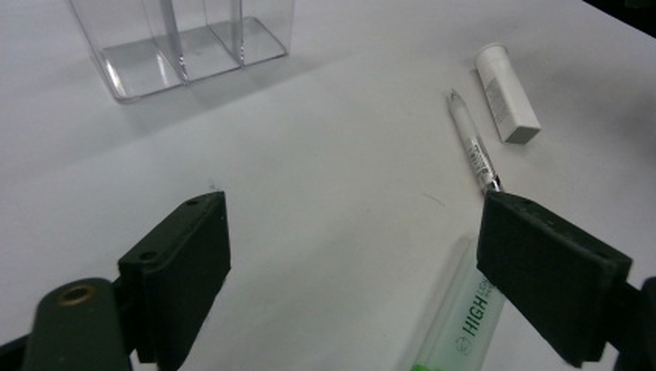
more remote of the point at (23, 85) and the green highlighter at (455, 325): point at (23, 85)
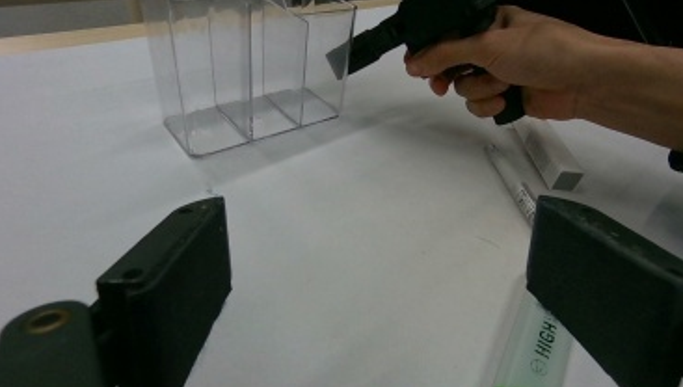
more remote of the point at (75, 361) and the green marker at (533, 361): green marker at (533, 361)
